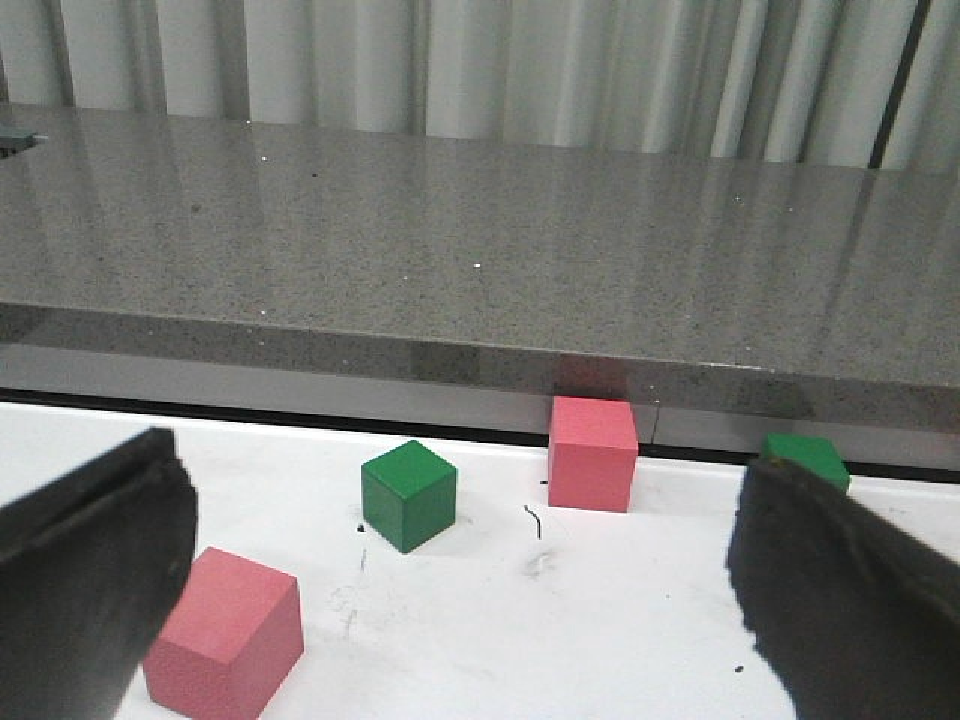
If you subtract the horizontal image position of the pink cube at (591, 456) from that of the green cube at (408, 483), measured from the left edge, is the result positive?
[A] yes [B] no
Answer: [B] no
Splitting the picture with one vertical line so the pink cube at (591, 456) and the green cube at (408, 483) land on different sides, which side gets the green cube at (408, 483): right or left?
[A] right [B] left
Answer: [B] left
